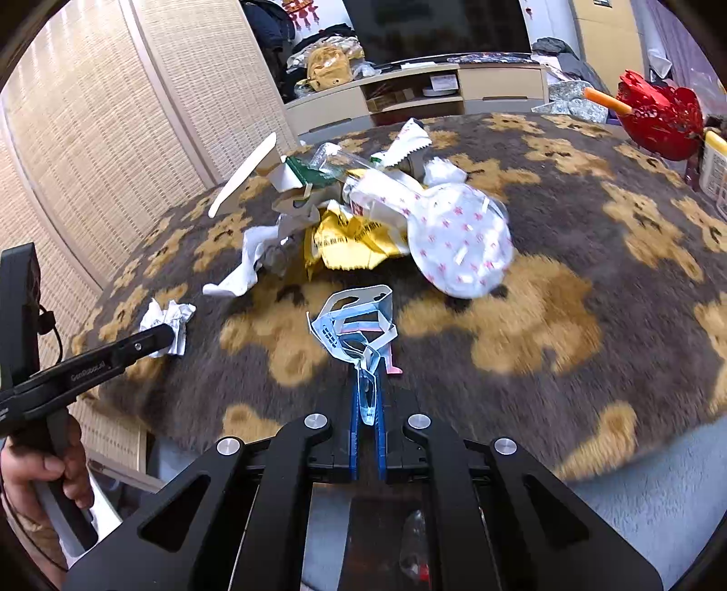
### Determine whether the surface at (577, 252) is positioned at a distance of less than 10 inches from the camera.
Yes

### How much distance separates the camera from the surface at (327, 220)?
6.9 inches

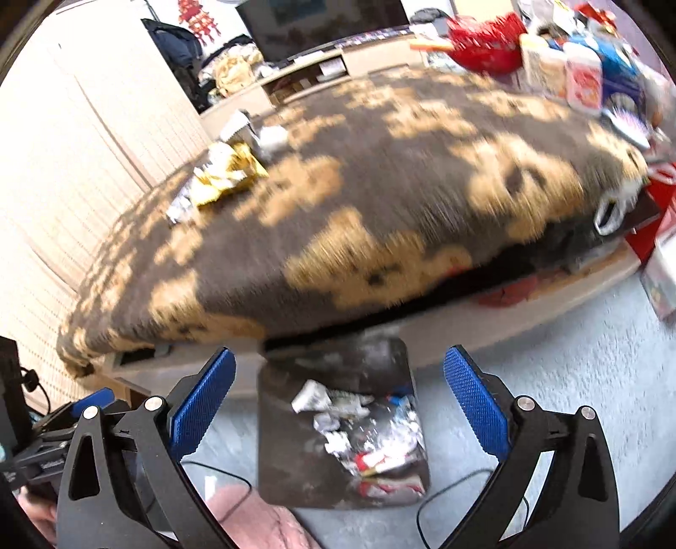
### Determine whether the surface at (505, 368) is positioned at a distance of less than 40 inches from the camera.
Yes

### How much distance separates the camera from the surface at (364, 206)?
7.1 inches

